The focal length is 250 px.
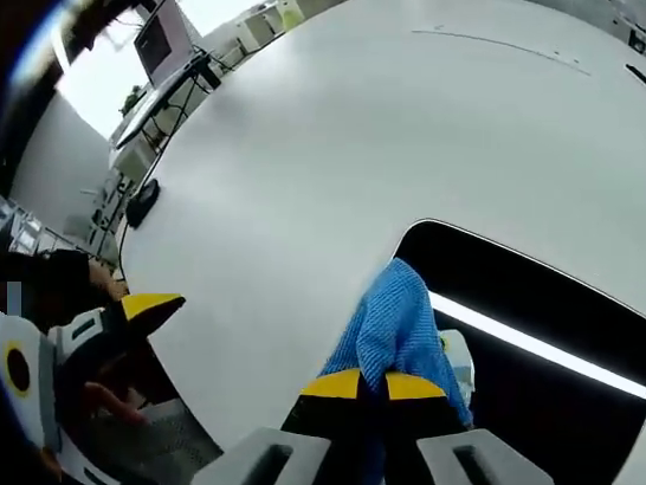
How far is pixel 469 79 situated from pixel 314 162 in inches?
7.83

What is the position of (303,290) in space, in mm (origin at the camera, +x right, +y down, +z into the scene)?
(-14, 34, 175)

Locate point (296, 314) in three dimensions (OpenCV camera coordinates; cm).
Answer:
(-1.9, 5.0, 17.0)

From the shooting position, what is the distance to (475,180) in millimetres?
153

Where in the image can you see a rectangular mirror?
(559, 327)

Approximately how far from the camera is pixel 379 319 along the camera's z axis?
9.8 cm

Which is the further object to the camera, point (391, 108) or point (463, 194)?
point (391, 108)

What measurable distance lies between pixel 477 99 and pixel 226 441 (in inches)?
15.42

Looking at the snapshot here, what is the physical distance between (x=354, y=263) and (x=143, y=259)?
0.34 meters

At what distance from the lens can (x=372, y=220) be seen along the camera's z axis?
17.4 centimetres

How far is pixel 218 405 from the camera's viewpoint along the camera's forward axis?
16.6 centimetres

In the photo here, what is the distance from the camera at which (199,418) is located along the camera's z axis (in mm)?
167

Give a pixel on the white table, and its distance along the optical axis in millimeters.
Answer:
(381, 125), 210 millimeters

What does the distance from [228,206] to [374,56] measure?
284mm

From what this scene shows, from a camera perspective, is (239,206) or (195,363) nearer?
(195,363)

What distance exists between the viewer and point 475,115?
176 millimetres

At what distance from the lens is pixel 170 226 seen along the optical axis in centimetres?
30.3

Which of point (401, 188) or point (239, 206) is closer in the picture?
point (401, 188)

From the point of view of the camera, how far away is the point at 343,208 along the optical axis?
188 mm

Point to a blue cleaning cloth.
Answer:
[391,321]
